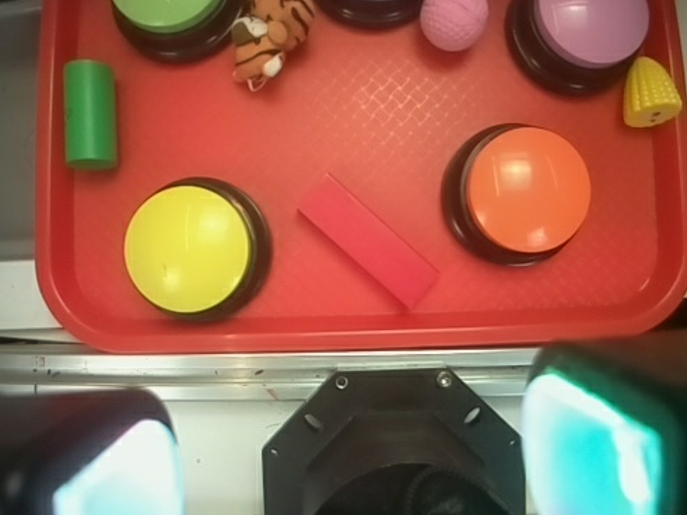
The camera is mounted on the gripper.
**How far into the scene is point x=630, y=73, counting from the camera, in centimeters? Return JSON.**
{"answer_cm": 27.4}

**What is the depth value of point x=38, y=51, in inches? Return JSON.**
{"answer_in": 11.7}

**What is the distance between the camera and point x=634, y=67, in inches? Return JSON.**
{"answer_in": 10.7}

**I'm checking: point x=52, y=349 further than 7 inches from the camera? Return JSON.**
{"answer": true}

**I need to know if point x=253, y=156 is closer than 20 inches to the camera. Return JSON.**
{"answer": true}

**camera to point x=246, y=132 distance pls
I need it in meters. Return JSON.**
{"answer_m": 0.287}

